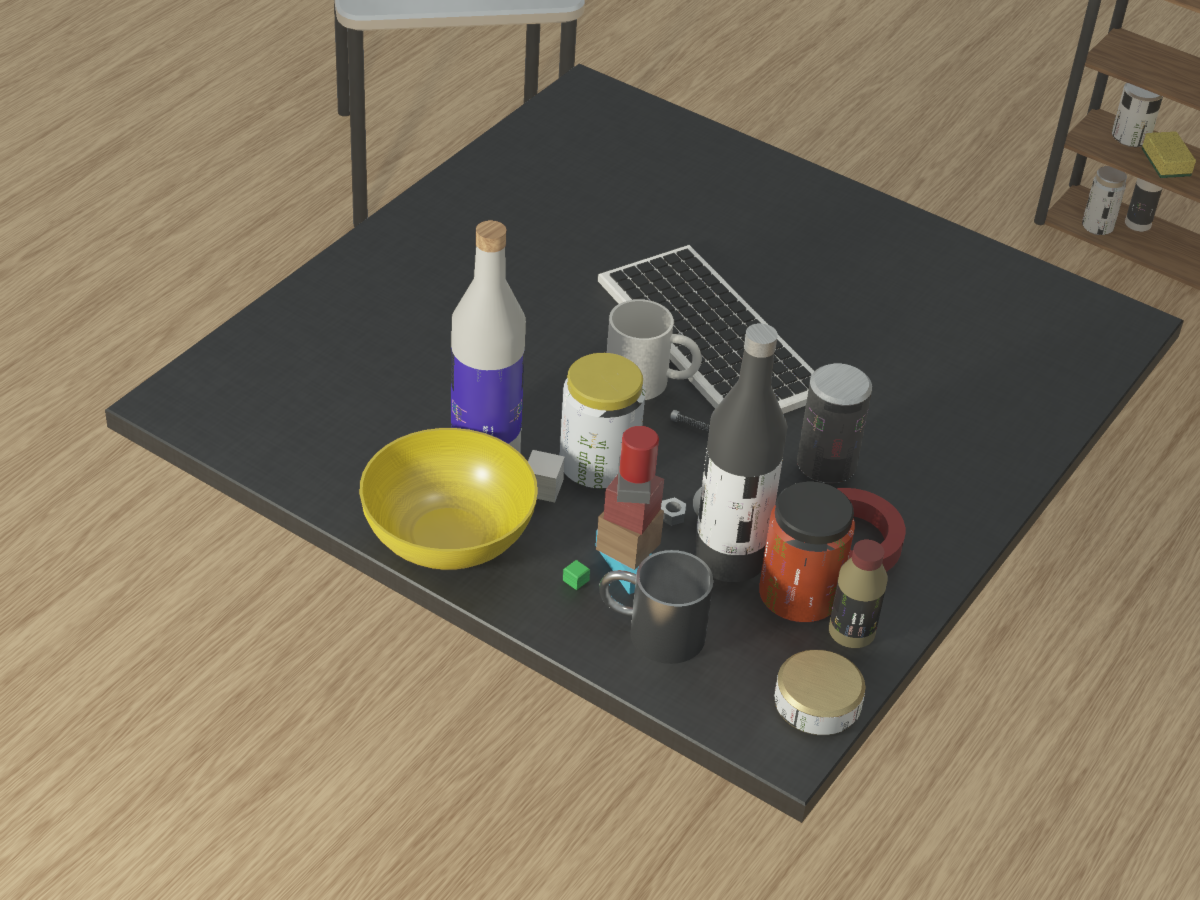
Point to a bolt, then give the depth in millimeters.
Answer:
(687, 420), 2273 millimeters

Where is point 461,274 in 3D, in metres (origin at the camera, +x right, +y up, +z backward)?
(-0.166, 0.211, -2.455)

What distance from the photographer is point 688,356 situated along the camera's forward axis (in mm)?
2341

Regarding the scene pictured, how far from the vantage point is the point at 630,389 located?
212.4 centimetres

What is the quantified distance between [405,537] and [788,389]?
48.3cm

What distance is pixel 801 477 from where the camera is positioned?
2.228 metres

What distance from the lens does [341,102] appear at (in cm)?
410.9

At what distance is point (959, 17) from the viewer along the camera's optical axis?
4.553m

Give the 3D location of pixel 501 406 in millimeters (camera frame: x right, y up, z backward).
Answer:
(-103, 45, -2138)

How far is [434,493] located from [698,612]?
34.4cm

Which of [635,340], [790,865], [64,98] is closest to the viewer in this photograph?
[635,340]

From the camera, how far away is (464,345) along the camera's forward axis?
208.8 cm

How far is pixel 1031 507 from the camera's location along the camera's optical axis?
7.263ft

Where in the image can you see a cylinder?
(639,454)

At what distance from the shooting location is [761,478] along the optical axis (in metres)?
2.010

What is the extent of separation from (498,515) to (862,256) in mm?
654

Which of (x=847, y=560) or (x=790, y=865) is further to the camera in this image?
(x=790, y=865)

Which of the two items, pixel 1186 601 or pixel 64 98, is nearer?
pixel 1186 601

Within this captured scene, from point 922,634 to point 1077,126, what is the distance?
2.101 meters
